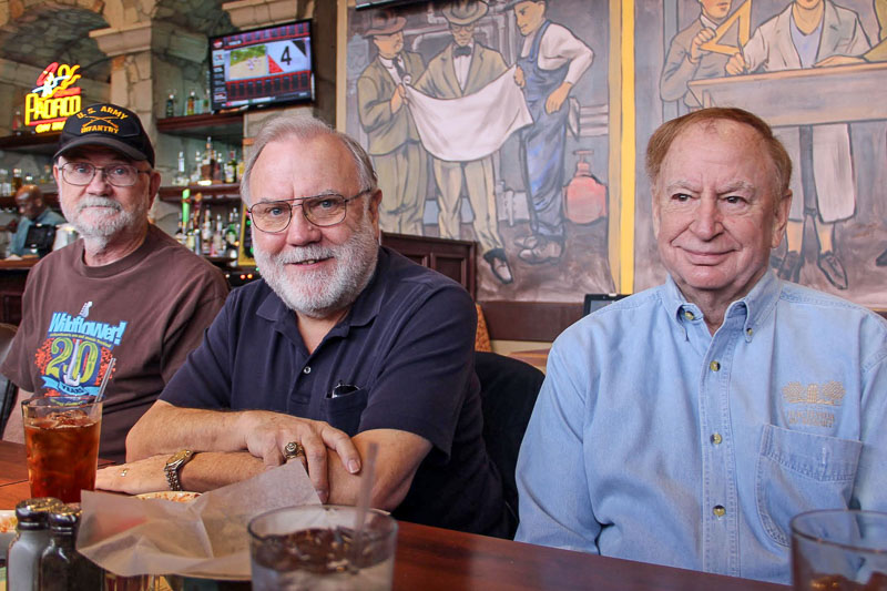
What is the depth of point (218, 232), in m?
6.848
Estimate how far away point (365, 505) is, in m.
0.558
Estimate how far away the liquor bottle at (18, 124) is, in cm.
935.2
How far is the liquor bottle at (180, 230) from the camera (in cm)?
707.0
